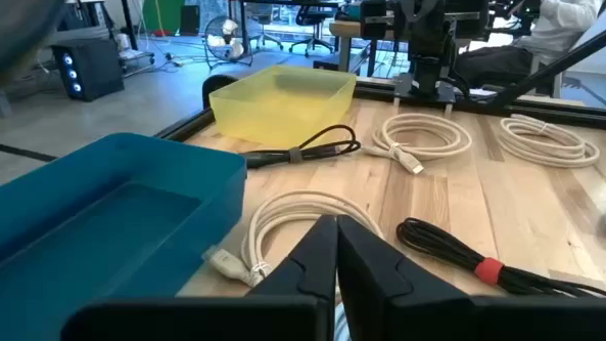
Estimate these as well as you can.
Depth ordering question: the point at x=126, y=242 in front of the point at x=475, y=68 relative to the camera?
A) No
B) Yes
B
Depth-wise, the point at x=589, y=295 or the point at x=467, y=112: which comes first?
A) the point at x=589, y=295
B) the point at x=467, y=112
A
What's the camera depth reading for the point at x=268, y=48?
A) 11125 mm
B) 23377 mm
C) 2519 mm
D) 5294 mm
D
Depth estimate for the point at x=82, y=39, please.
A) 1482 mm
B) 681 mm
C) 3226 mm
C
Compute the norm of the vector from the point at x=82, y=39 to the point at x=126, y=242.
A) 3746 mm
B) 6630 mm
A
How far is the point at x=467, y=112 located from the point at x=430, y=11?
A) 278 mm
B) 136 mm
A
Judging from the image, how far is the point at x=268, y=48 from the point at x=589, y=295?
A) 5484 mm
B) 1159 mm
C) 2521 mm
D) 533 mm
A
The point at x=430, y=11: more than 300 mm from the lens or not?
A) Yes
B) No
A
